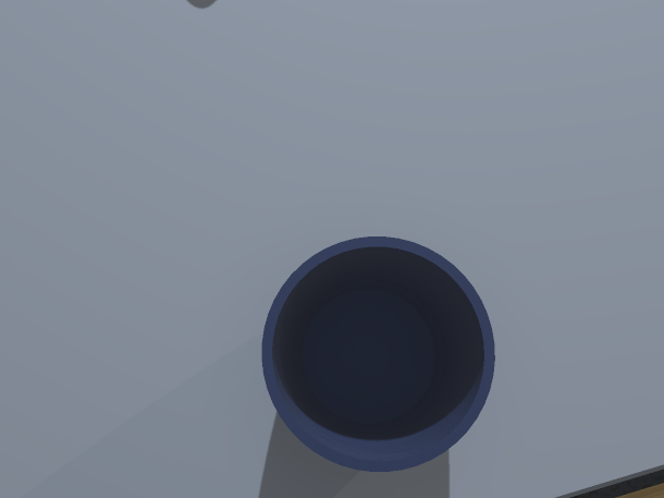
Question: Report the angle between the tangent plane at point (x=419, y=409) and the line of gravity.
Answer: roughly 13 deg

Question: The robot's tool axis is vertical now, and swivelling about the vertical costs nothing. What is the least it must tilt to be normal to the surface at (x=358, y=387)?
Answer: roughly 0 deg

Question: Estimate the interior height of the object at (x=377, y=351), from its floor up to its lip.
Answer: roughly 0.067 meters

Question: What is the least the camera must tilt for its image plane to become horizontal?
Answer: roughly 9 deg

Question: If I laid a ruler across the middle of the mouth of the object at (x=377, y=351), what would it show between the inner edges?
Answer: roughly 0.064 meters

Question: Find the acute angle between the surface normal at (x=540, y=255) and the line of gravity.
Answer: roughly 0 deg

